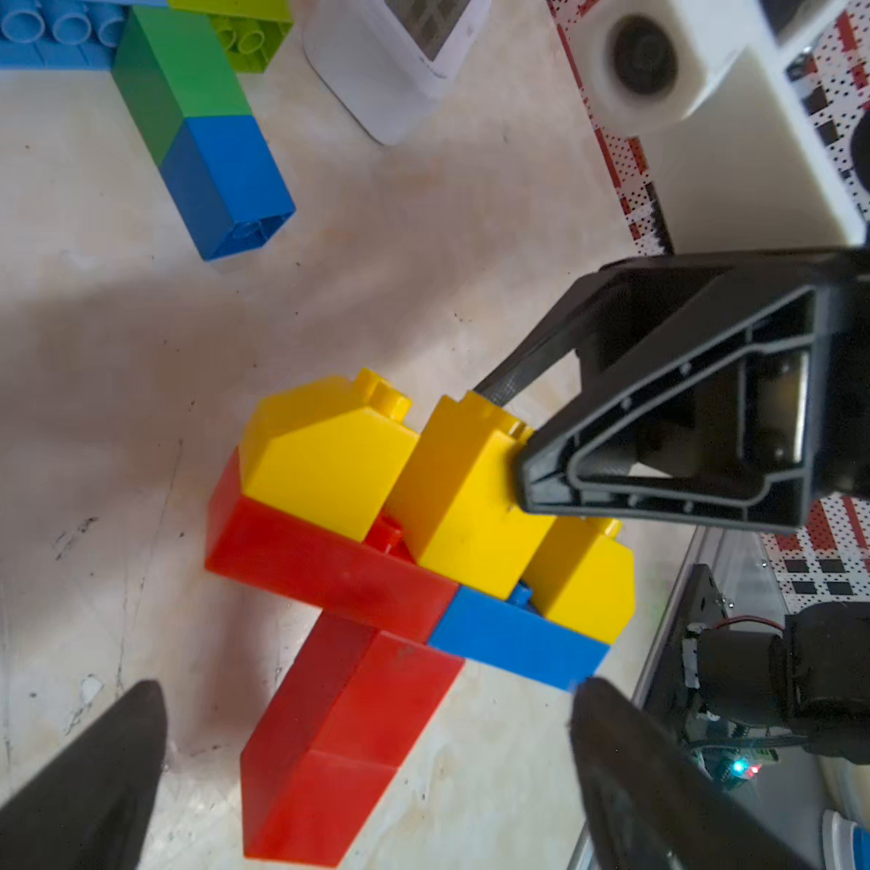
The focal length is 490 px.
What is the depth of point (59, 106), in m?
0.181
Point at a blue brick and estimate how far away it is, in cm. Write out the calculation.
Position in the image: (218, 167)
Opposite edges: (176, 204), (273, 160)
Span in pixels = √((273 - 176)² + (204 - 160)²) = 107 px
Actual span ≈ 4.2 cm
Depth = focal length × actual span / span in pixels = 490 × 4.2 / 107 = 19.2 cm
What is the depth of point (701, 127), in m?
0.129
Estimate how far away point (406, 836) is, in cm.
21.5
